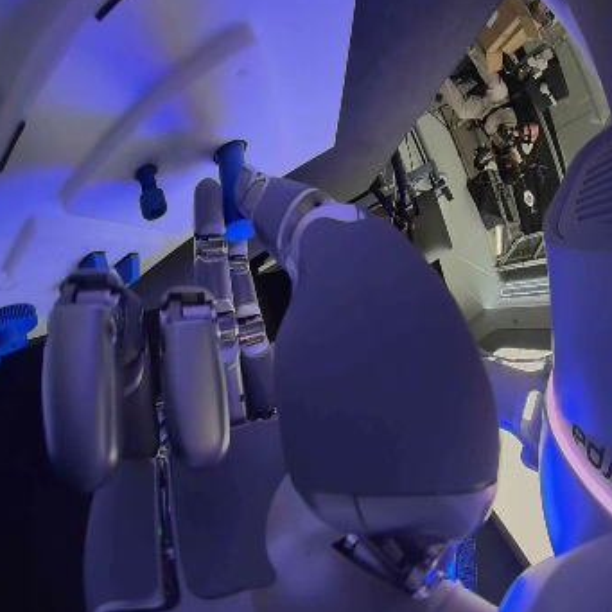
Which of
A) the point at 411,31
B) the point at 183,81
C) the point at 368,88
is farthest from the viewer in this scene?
the point at 368,88

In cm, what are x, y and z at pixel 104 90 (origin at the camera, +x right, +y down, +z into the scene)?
(-6.8, -5.7, 5.0)

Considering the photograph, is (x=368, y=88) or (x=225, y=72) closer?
(x=225, y=72)

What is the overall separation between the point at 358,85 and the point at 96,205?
0.180 meters

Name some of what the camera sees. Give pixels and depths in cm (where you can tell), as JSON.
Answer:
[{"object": "peg", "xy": [230, 171], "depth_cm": 11.5}, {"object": "blue gear", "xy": [2, 334]}]

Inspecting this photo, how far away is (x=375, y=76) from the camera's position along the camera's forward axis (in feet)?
0.468

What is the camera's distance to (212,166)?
12.9 cm

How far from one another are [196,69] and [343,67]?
3.55 inches

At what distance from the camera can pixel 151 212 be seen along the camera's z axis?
95mm

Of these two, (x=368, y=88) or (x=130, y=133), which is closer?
(x=130, y=133)

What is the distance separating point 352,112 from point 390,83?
0.039 metres

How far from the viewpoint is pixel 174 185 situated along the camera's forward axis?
0.406 ft

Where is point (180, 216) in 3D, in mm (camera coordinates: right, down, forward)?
(-98, -55, 167)

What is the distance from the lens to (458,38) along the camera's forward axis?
125mm

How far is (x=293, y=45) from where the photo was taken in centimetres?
8.2

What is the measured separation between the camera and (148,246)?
0.579ft

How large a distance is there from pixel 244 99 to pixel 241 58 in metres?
0.023

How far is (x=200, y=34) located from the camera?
2.19 inches
